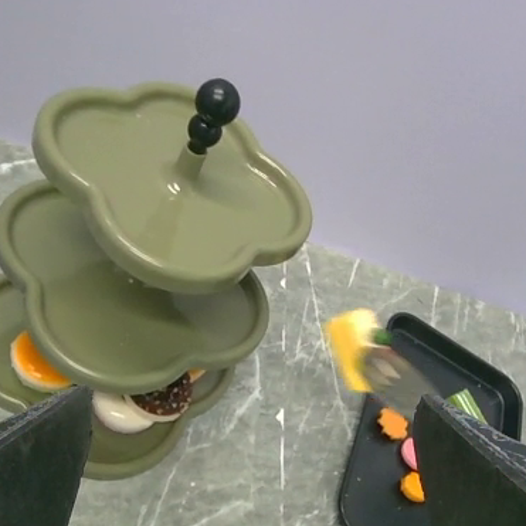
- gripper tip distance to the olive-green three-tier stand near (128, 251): 0.218 m
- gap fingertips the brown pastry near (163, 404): 0.387 m
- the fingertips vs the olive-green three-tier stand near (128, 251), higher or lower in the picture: lower
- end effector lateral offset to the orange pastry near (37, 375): left 0.214 m
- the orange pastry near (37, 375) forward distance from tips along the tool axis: 0.213 m
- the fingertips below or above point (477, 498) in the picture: above
